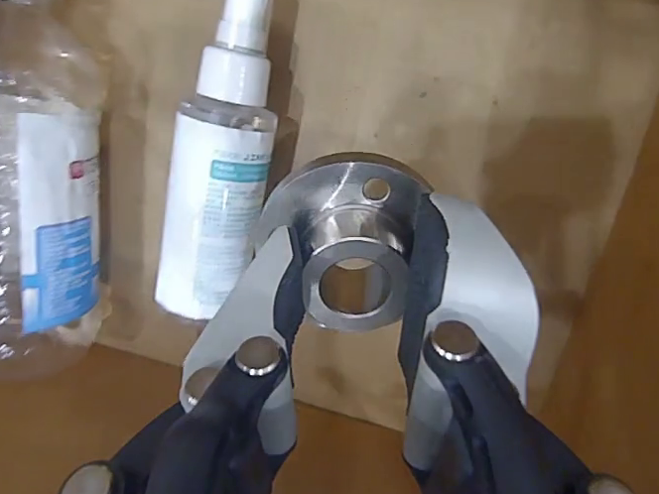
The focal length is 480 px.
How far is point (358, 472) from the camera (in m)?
0.210
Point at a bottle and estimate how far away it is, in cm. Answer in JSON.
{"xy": [6, 90], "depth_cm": 18.1}
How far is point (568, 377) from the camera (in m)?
0.196
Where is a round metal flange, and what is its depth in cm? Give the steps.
Pixel: (350, 210)
Edges: (317, 321), (354, 153)
Apparent size = sqrt((354 - 317)^2 + (321 - 153)^2) = 172 px
Physical size: about 4.6 cm
Distance from the camera = focal length * physical size / apparent size = 480 * 4.6 / 172 = 12.8 cm
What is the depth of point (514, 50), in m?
0.175
